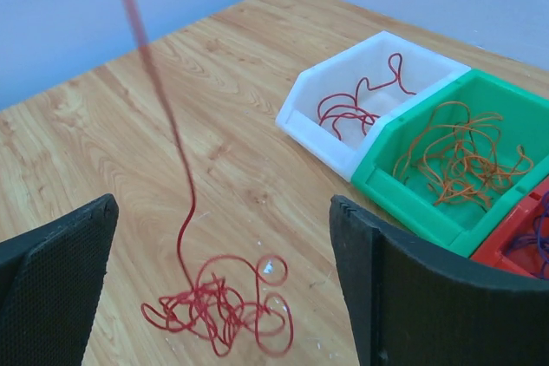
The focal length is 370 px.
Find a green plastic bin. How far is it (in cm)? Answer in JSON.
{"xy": [544, 127], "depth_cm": 35.2}
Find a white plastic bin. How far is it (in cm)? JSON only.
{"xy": [429, 70], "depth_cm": 43.0}
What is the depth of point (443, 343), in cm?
6.7
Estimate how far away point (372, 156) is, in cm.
35.8
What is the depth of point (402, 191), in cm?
33.8
